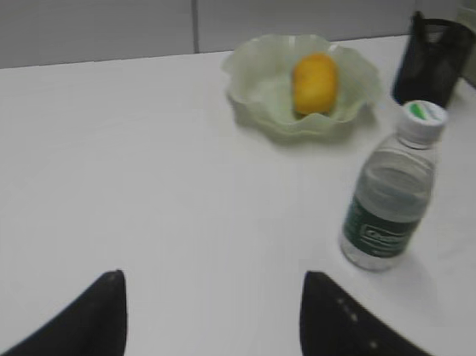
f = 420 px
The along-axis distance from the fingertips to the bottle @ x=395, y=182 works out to 21.7 cm.
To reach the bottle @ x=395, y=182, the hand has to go right.
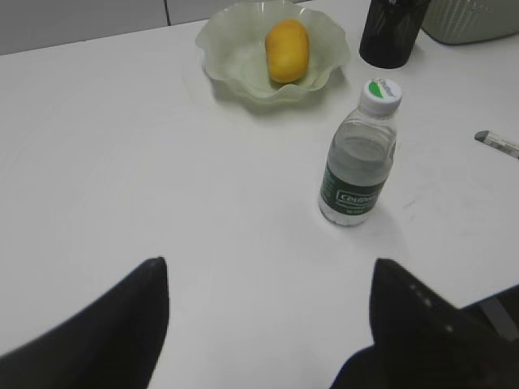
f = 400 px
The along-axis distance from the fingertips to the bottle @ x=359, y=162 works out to 23.3 cm.
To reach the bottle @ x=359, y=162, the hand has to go right.
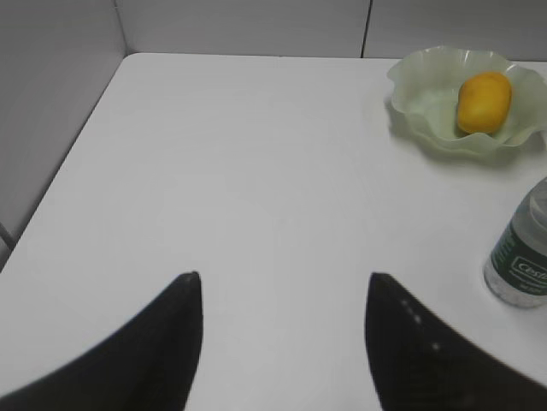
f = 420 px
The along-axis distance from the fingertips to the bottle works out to 21.2 cm.
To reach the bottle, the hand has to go right.
